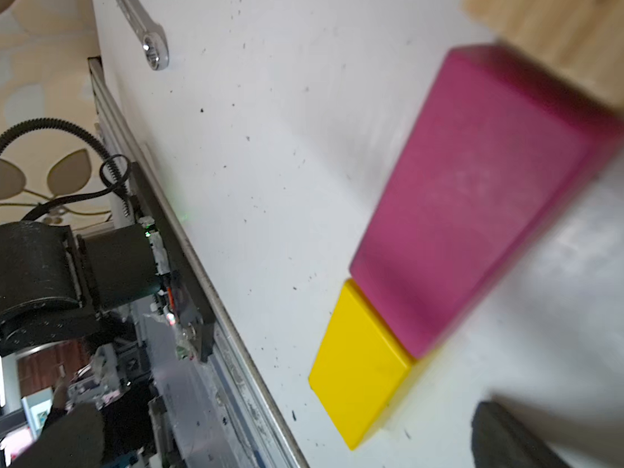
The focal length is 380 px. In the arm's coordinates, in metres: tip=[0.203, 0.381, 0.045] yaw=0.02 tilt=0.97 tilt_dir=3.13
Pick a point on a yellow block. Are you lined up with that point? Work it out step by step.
Yellow block: pixel (361, 367)
Where the gripper would land if lowered vertically: (362, 377)
Gap right in the image ≈ -0.001 m
Gap up in the image ≈ 0.003 m
Image right, in the arm's axes = (cos(yaw), sin(yaw)) = (cos(0.02), sin(0.02)) = (1.000, 0.020)
Image up, in the arm's axes = (-sin(yaw), cos(yaw)) = (-0.020, 1.000)
Move = gap right × image right + gap up × image up = -0.001 × (1.000, 0.020) + 0.003 × (-0.020, 1.000) = (-0.001, 0.003) m
Goal = tip + move = (0.203, 0.381) + (-0.001, 0.003) = (0.202, 0.384) m
Length of the move = √((-0.001)² + 0.003²) = 0.003 m
Lined up (within 0.02 m)? 0.003 < 0.02, so yes
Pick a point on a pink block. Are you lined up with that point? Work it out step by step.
Pink block: pixel (510, 141)
Where the gripper would land if lowered vertically: (362, 377)
Gap right in the image ≈ 0.023 m
Gap up in the image ≈ 0.071 m
Image right, in the arm's axes = (cos(yaw), sin(yaw)) = (cos(0.02), sin(0.02)) = (1.000, 0.020)
Image up, in the arm's axes = (-sin(yaw), cos(yaw)) = (-0.020, 1.000)
Move = gap right × image right + gap up × image up = 0.023 × (1.000, 0.020) + 0.071 × (-0.020, 1.000) = (0.022, 0.071) m
Goal = tip + move = (0.203, 0.381) + (0.022, 0.071) = (0.225, 0.452) m
Length of the move = √(0.022² + 0.071²) = 0.074 m
Lined up (within 0.02 m)? 0.074 ≥ 0.02, so no
